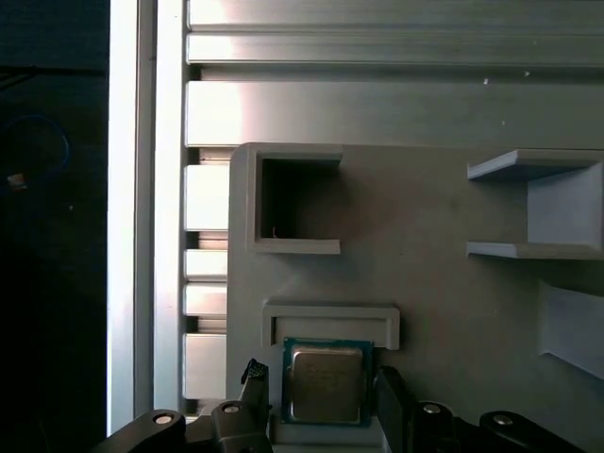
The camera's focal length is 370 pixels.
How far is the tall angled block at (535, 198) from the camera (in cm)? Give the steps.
Real size ~ 3.8 cm
Opposite edges: (535, 258), (536, 150)
Size in the image = sqrt((536 - 535)**2 + (258 - 150)**2) = 108 px
Depth = focal length * real size / size in the image = 370 * 3.8 / 108 = 13.0 cm
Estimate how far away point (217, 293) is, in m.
0.176
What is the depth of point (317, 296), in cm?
16.8
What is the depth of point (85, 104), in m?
1.035
